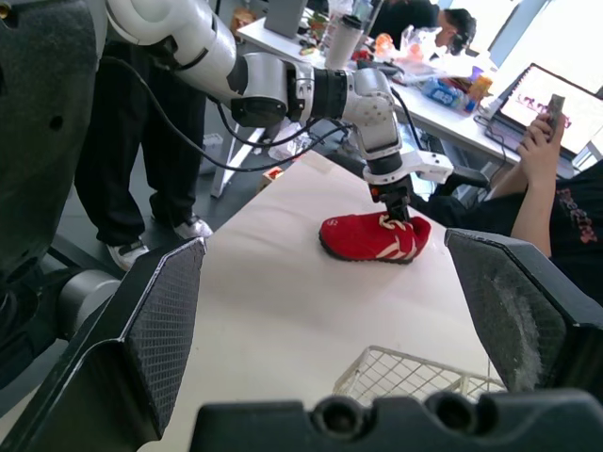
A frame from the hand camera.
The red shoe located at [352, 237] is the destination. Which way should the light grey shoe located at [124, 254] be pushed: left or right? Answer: right
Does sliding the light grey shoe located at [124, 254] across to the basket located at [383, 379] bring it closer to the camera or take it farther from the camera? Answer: closer
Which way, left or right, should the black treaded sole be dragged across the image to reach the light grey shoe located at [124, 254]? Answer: left
